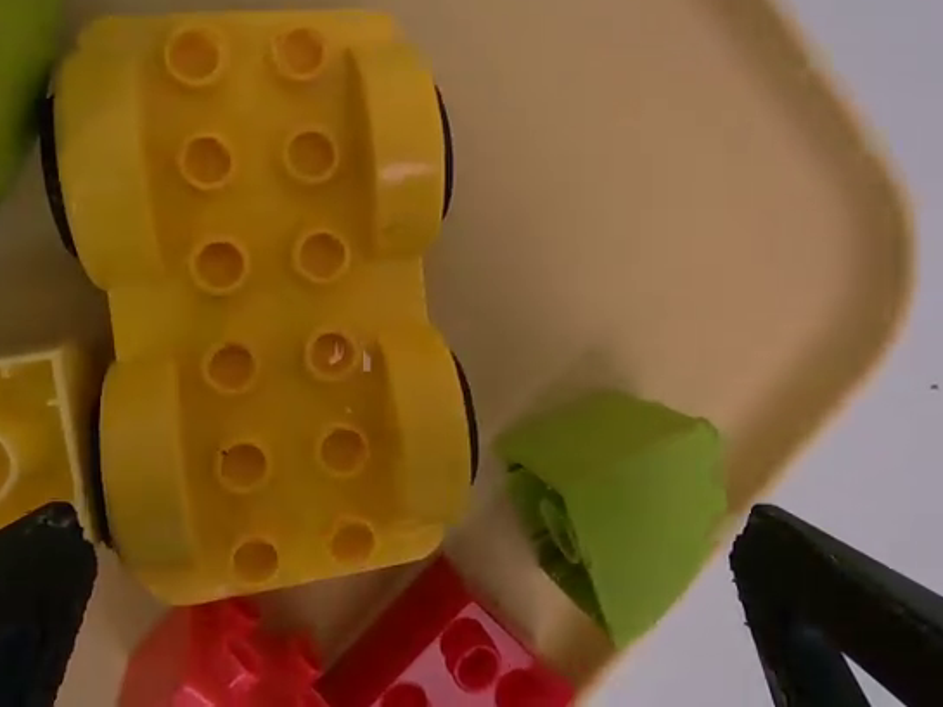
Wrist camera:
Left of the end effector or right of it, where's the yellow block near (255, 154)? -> Confirmed: left.
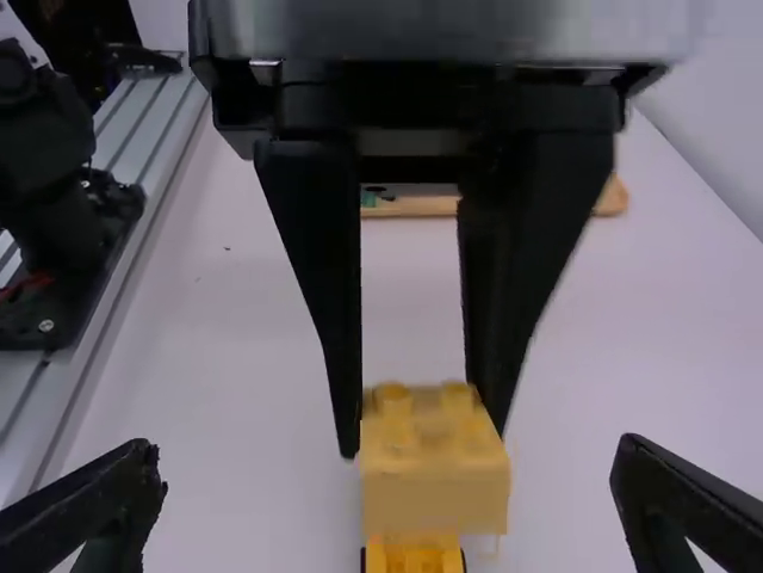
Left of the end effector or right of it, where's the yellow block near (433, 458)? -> Confirmed: right.
